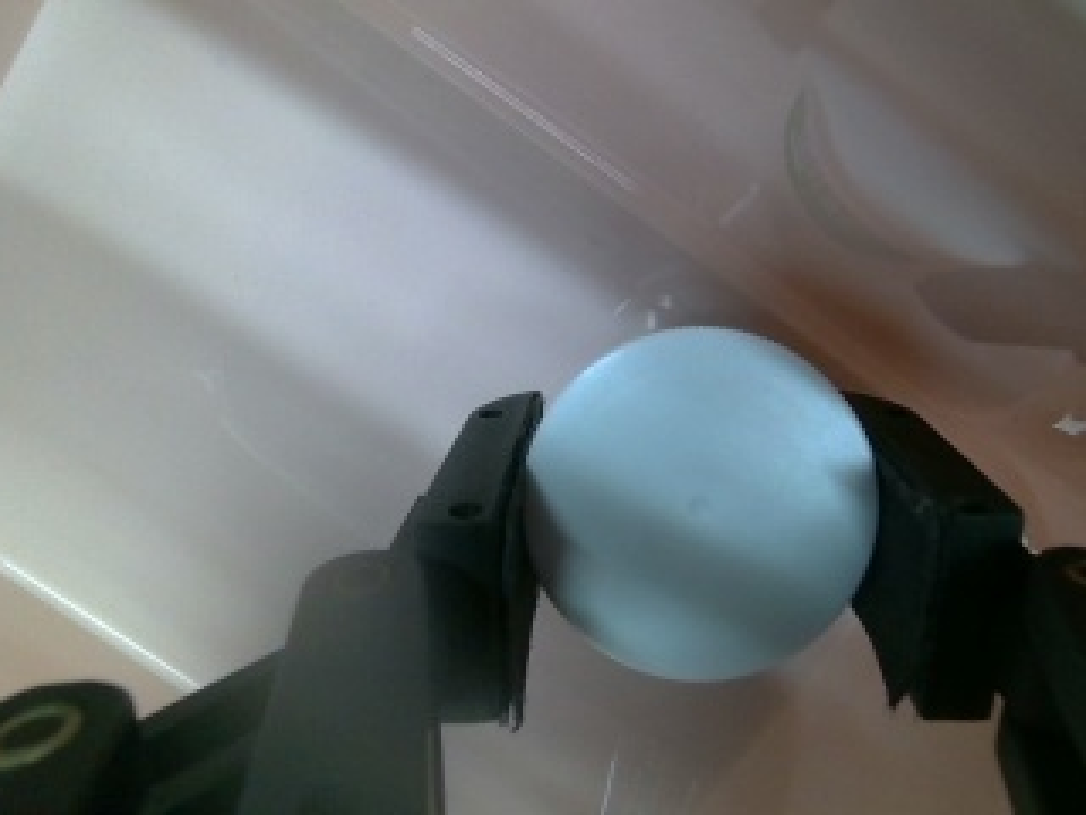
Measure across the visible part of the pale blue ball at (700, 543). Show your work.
Real size ≈ 4.1 cm
Endpoints: (700, 327), (700, 680)
Size in pixels = 680 - 327 = 353 px
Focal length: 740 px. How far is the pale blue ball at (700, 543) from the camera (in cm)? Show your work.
Distance from the camera = focal length · real size / size in pixels = 740 · 4.1 / 353 = 8.6 cm
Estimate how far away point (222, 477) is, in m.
0.159
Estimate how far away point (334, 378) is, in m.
0.154
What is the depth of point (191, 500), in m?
0.160
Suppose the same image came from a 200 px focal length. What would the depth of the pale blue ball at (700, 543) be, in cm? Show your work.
Distance from the camera = focal length · real size / size in pixels = 200 · 4.1 / 353 = 2.3 cm
